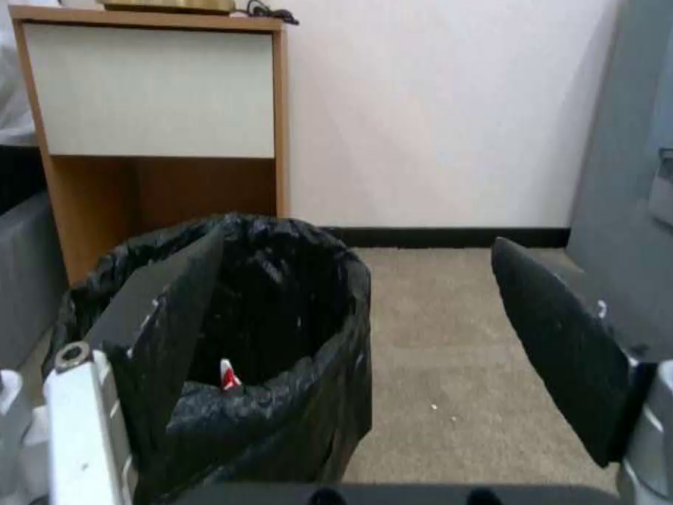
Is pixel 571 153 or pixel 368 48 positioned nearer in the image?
pixel 368 48

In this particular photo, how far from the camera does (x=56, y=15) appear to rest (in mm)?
504

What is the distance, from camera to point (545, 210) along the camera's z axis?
3.498ft

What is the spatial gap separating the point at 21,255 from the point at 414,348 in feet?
2.355

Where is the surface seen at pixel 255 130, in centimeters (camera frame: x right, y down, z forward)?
(-13.5, -15.2, 59.1)

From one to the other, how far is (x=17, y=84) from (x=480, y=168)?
1.027m

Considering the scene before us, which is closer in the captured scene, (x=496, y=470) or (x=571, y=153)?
(x=496, y=470)

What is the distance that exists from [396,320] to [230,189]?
48.3 centimetres

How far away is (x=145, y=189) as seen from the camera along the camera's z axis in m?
0.890

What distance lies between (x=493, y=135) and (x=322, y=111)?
468 mm

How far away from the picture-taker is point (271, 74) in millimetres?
568

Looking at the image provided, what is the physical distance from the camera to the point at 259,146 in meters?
0.600

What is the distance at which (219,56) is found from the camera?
549 millimetres

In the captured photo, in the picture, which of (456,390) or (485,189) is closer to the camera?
(456,390)

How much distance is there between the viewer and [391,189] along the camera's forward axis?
100.2 cm

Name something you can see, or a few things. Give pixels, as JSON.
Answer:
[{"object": "black bag", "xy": [286, 331]}]

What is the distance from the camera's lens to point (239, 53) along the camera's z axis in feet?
1.808

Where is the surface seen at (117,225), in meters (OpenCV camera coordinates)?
(-0.477, -0.044, 0.771)
